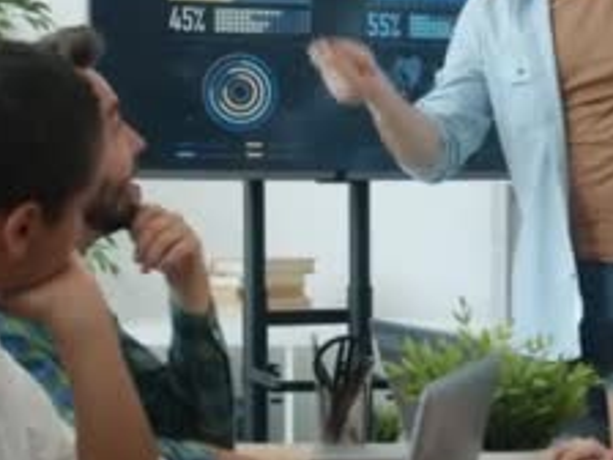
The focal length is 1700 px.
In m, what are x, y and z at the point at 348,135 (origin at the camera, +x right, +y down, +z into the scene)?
(0.09, -0.19, 3.51)

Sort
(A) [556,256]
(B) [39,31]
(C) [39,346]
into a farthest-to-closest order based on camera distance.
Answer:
(B) [39,31] → (A) [556,256] → (C) [39,346]

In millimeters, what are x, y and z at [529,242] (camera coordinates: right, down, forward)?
(374, 21, 2853)

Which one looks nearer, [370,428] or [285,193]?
[370,428]

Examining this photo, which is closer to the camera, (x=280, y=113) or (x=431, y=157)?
(x=431, y=157)

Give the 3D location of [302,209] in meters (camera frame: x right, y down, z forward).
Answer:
(-0.01, -0.07, 5.44)

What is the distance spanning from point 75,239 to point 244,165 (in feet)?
6.58

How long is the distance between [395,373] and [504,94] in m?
1.35

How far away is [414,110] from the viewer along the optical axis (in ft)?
9.11

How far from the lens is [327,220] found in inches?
214

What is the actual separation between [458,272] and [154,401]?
3183mm

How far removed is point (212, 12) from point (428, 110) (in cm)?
71

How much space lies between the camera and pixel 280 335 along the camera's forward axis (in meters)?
5.03

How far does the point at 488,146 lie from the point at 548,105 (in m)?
0.79

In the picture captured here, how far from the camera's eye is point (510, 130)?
2875 mm

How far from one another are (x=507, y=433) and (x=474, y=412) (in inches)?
5.3

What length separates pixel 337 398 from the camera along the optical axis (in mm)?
2161

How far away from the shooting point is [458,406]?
1284mm

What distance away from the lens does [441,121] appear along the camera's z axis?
2898 mm

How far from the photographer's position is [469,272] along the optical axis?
5392 millimetres

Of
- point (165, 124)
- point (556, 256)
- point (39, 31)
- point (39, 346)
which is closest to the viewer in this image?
point (39, 346)

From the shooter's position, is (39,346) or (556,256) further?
(556,256)

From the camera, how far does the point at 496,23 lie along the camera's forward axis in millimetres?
2870
